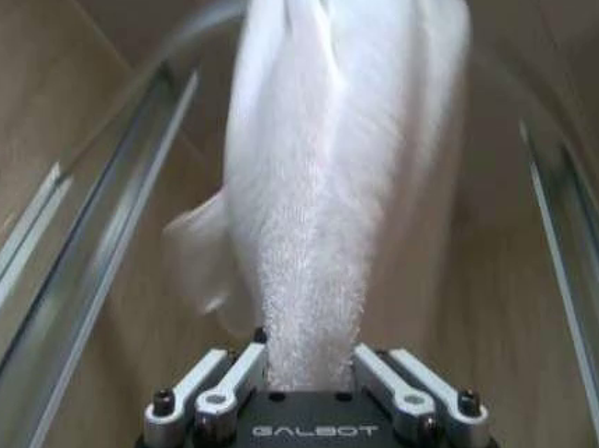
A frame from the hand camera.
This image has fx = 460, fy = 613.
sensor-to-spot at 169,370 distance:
104.2 centimetres
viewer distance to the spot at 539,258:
110.8 centimetres
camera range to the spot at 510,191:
118.4 centimetres
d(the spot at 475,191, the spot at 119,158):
92.8 centimetres
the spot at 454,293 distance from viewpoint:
122.2 centimetres
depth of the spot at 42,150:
93.0 centimetres
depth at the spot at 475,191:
120.1 centimetres
